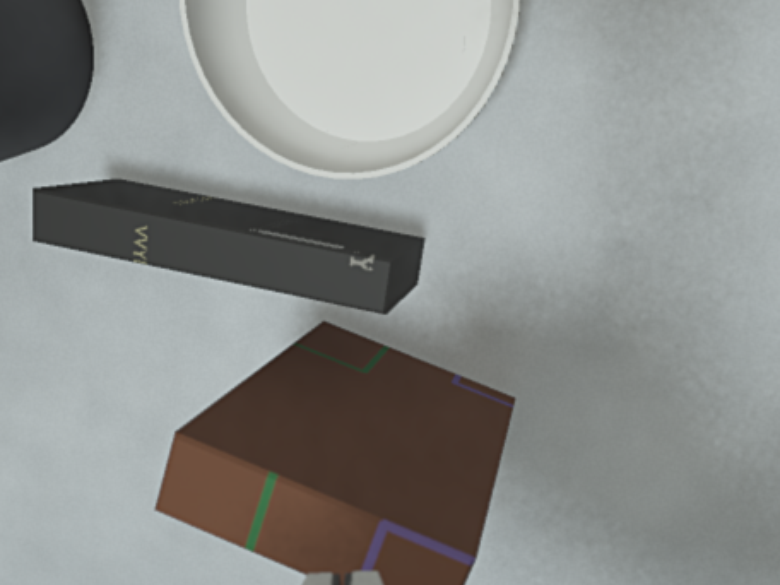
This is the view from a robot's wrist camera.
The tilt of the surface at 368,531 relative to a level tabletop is 1°.
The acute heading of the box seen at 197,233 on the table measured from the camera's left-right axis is 9°.
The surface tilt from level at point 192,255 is 0°.
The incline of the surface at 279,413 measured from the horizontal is 90°.
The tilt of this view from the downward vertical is 18°.
